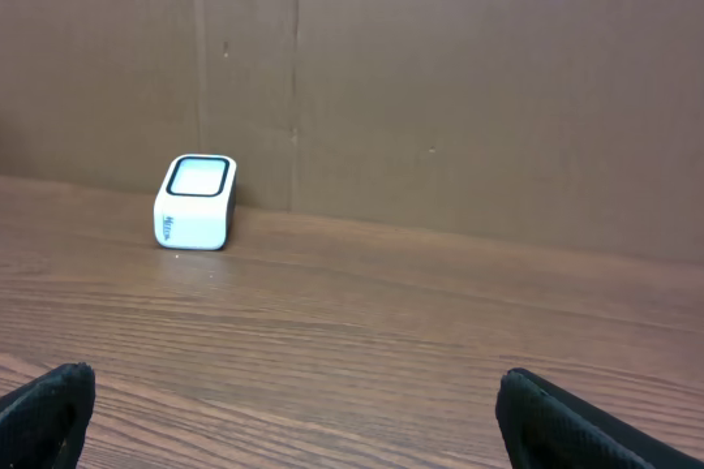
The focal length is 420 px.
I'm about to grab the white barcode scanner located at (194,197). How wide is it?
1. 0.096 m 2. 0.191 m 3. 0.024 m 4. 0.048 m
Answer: 1
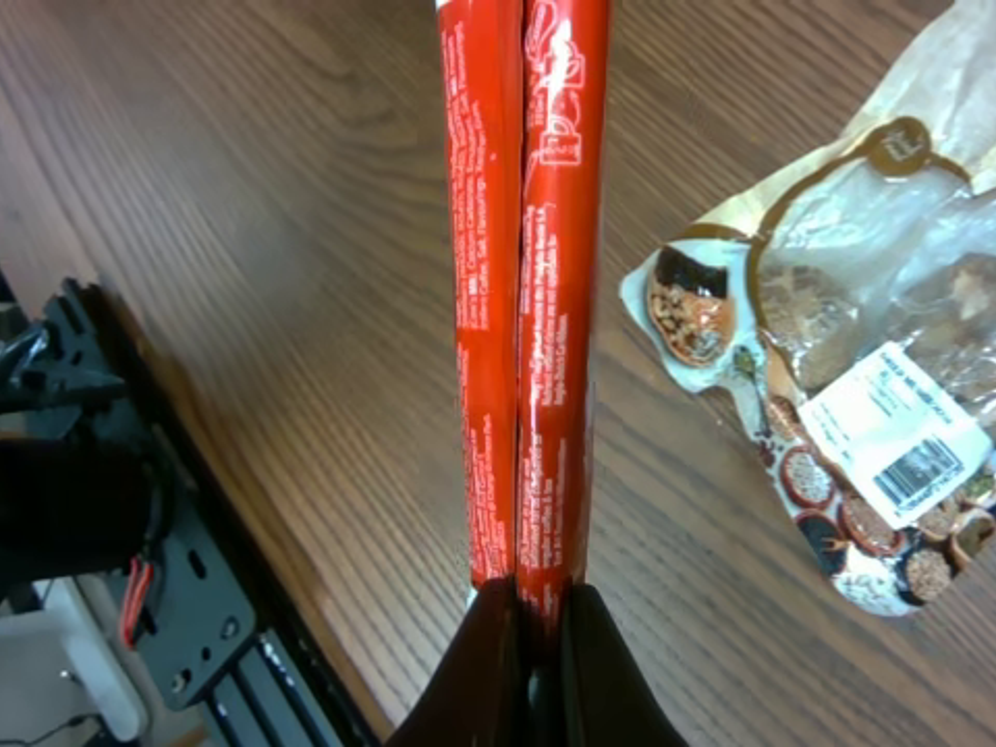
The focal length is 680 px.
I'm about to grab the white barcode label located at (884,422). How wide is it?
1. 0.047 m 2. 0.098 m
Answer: 1
